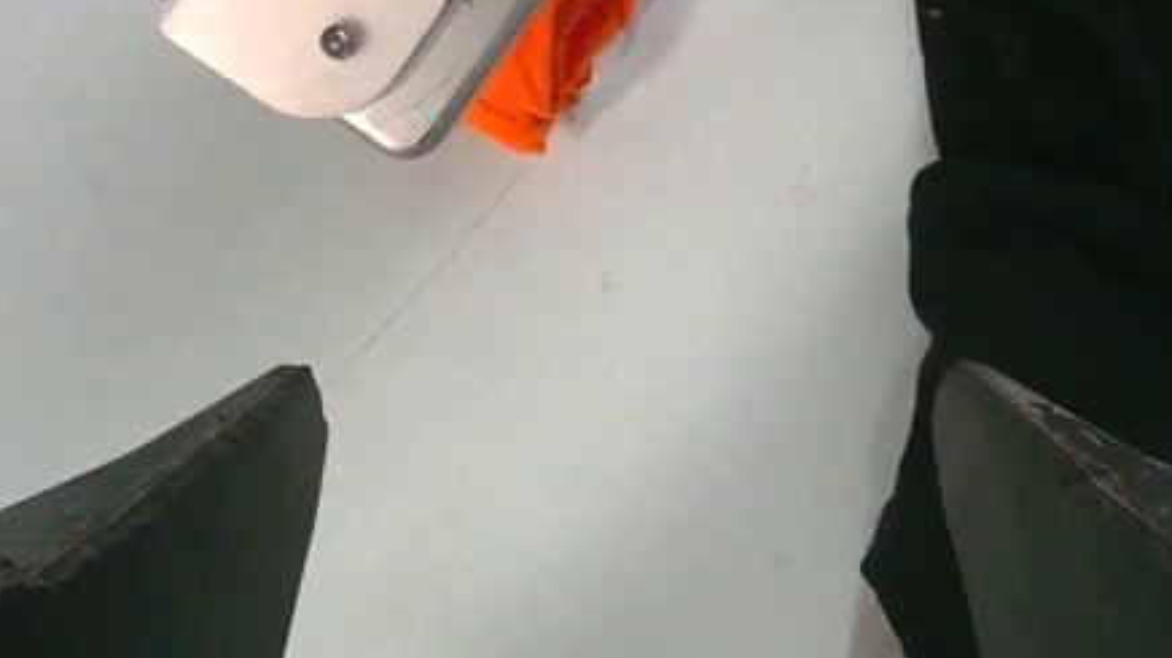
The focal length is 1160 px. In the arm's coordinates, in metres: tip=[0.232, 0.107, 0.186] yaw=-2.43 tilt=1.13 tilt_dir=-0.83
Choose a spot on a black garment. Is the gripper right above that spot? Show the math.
Black garment: pixel (1133, 275)
Spot straight below the gripper: (663, 469)
Gap right in the image ≈ 0.120 m
Gap up in the image ≈ 0.046 m
Image right, in the arm's axes = (cos(yaw), sin(yaw)) = (cos(-2.43), sin(-2.43)) = (-0.757, -0.653)
Image up, in the arm's axes = (-sin(yaw), cos(yaw)) = (0.653, -0.757)
Move = gap right × image right + gap up × image up = 0.120 × (-0.757, -0.653) + 0.046 × (0.653, -0.757) = (-0.061, -0.113) m
Goal = tip + move = (0.232, 0.107) + (-0.061, -0.113) = (0.171, -0.006) m
Length of the move = √((-0.061)² + (-0.113)²) = 0.128 m
Lined up (within 0.02 m)? 0.128 ≥ 0.02, so no
